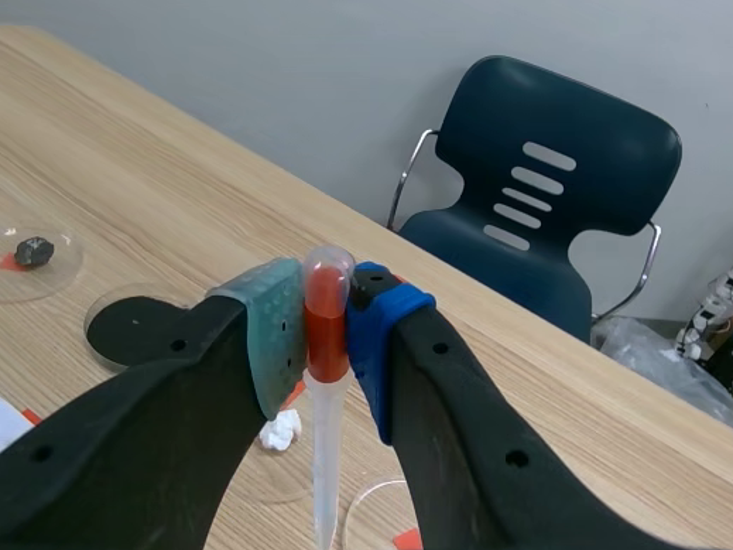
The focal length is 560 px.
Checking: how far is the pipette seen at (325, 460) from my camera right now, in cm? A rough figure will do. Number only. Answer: 14
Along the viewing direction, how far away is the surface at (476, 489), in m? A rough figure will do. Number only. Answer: 0.06
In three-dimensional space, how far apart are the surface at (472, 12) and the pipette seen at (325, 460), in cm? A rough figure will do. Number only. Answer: 109
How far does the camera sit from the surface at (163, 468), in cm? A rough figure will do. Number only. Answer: 7
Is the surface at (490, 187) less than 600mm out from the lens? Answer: No.
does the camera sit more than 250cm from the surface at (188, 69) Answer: No.
